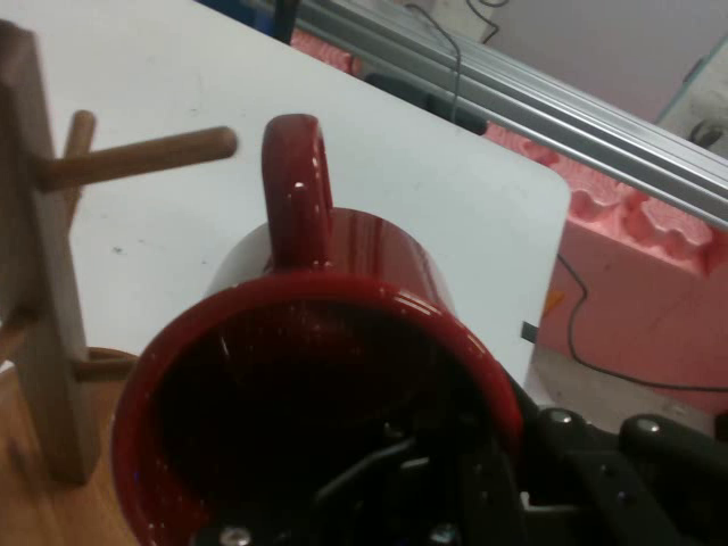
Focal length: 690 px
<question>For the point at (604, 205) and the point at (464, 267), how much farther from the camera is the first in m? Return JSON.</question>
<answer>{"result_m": 0.461}</answer>
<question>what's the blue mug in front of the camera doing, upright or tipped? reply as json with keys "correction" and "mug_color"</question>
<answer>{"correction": "the mug isn't blue, it's red, and its open rim is facing the camera", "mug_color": "red"}</answer>
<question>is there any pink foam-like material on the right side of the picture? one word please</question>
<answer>yes</answer>
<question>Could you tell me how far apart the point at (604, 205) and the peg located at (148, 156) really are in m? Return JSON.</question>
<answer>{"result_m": 0.981}</answer>
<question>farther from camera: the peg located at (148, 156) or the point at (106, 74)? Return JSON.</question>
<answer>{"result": "point at (106, 74)"}</answer>
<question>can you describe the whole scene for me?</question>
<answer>a shiny mug fills the middle of the view with its opening toward the camera, and dark gripper parts show along the bottom. a wooden stand with pegs is on the left, next to a white tabletop. beyond the table there's a metal rail, some bumpy pink material and a few dark cables.</answer>
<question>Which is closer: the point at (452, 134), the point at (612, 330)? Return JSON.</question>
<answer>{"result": "point at (452, 134)"}</answer>
